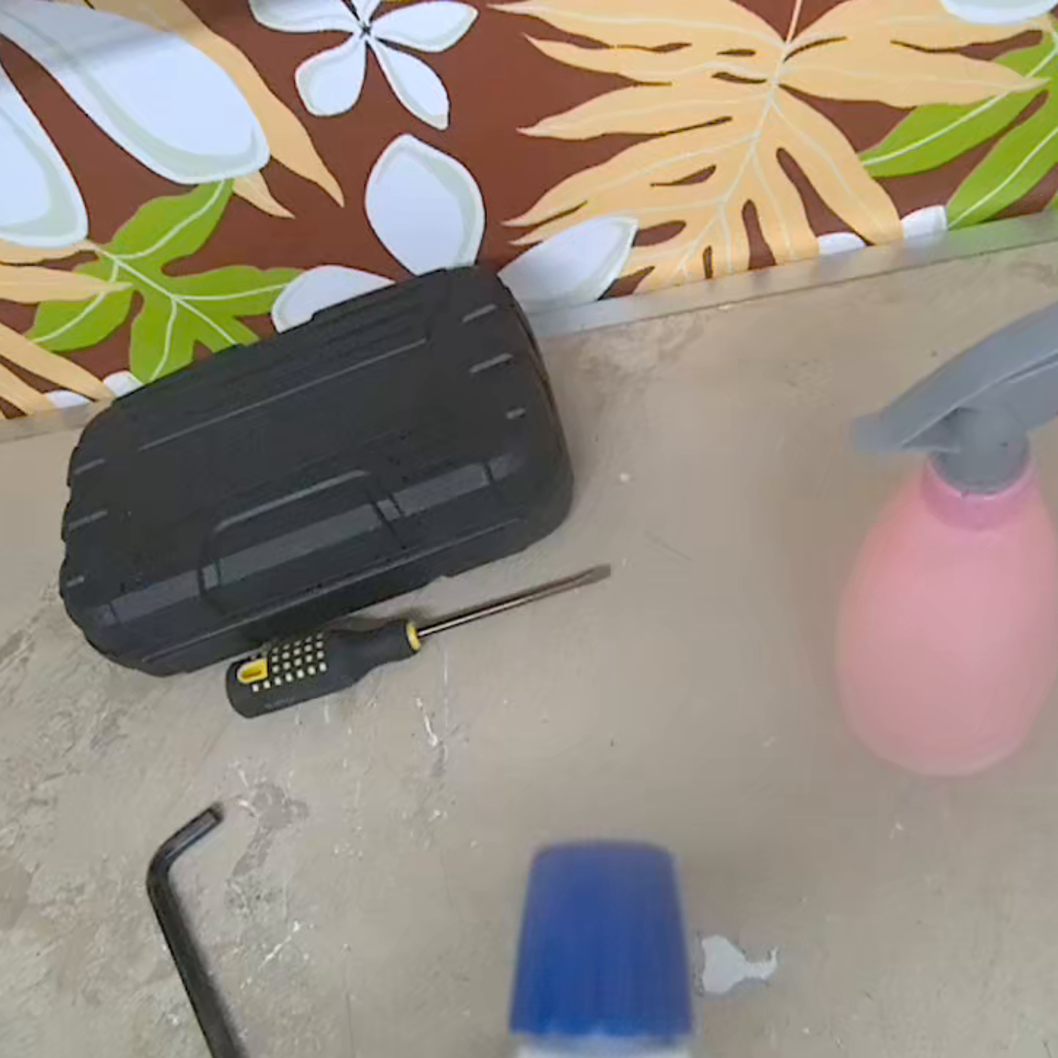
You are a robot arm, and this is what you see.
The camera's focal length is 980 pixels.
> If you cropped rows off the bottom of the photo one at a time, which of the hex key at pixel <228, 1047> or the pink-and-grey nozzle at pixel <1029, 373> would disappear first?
the hex key
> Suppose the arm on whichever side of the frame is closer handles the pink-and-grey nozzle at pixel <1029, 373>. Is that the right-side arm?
yes
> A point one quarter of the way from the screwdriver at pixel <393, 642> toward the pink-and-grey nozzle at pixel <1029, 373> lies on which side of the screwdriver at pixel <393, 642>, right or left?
right
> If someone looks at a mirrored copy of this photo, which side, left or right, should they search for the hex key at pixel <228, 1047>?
right
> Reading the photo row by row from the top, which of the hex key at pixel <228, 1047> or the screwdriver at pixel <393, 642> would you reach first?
the screwdriver
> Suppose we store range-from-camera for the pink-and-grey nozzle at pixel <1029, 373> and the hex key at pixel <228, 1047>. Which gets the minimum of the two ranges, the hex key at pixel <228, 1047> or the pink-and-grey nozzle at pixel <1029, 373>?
the pink-and-grey nozzle
